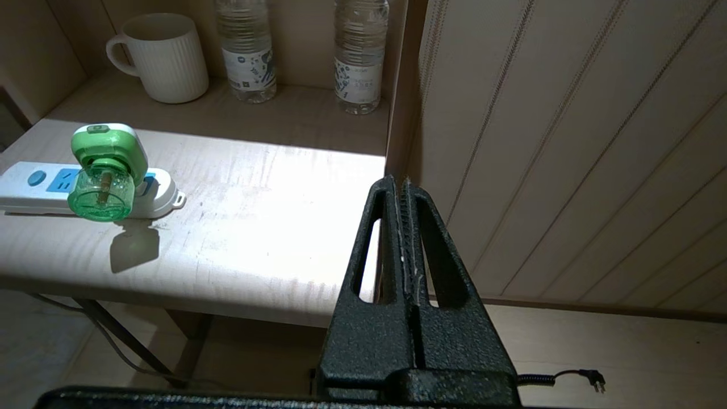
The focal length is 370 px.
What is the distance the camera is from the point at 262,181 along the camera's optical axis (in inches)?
17.62

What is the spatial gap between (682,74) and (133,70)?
71.1 cm

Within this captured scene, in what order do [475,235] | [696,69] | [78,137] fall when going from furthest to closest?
[475,235] > [696,69] > [78,137]

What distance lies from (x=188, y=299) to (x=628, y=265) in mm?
779

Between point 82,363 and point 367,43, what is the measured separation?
0.992 metres

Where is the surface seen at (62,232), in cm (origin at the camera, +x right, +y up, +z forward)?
(-31.9, -2.6, 38.3)

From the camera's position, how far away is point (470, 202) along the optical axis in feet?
1.928

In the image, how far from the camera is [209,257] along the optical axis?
1.242 feet

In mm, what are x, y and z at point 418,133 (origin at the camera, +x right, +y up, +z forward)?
(69, 93, 459)

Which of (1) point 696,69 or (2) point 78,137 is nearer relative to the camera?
(2) point 78,137

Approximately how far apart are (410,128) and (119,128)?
0.985 ft

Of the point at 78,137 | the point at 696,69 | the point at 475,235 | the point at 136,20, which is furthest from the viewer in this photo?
the point at 475,235

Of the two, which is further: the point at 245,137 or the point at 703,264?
the point at 703,264

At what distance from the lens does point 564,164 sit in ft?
1.684

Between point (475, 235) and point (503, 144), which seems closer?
point (503, 144)

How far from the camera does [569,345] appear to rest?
3.081 feet

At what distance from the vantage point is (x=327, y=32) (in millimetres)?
521

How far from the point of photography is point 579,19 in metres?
0.363

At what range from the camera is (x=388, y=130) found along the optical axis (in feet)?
1.591

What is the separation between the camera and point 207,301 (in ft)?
1.231

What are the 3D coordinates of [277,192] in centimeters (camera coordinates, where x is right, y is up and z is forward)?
(-10.4, 1.8, 43.8)

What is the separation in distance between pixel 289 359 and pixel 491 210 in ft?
2.082

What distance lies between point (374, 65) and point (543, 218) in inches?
14.86
